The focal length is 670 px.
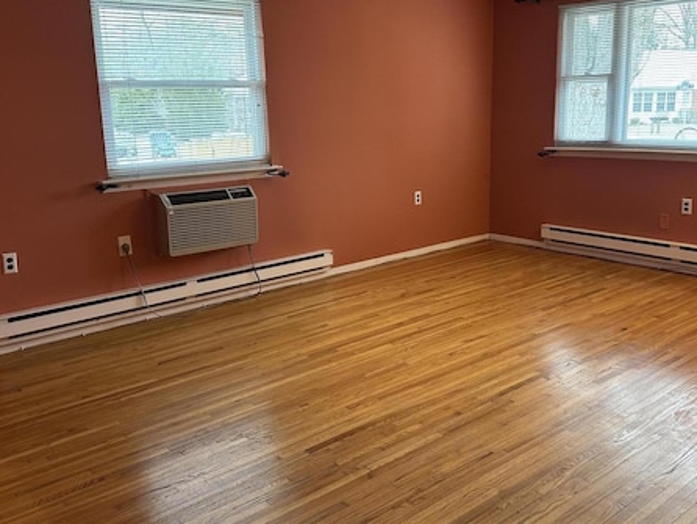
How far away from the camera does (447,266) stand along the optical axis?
214 inches

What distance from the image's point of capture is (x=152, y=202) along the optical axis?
4.27 m

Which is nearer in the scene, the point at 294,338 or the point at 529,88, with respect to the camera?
the point at 294,338

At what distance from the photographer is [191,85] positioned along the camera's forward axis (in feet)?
14.0

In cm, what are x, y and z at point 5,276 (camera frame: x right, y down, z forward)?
(-190, 8, 379)

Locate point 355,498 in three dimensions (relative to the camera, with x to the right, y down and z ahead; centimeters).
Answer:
(3, 80, 231)

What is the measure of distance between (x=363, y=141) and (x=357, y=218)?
1.99 ft

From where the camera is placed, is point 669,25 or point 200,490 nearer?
point 200,490

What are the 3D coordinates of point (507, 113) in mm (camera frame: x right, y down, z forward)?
(1437, -1344, 6004)

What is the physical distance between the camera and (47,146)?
3.83 m

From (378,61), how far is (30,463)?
3773mm

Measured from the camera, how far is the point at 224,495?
7.78 ft

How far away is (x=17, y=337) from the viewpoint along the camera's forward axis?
3.83 metres

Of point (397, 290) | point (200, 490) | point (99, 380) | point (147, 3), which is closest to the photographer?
point (200, 490)

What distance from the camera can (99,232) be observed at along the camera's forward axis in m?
4.10

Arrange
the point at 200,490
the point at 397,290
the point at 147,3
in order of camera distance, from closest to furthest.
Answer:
the point at 200,490 < the point at 147,3 < the point at 397,290

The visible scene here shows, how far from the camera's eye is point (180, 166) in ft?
14.2

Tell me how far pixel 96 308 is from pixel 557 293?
2983 millimetres

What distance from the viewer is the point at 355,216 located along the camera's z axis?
5339mm

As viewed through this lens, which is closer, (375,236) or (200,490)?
(200,490)

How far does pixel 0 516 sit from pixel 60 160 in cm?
218

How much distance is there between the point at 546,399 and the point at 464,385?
0.38m

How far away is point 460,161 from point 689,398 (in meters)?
3.42
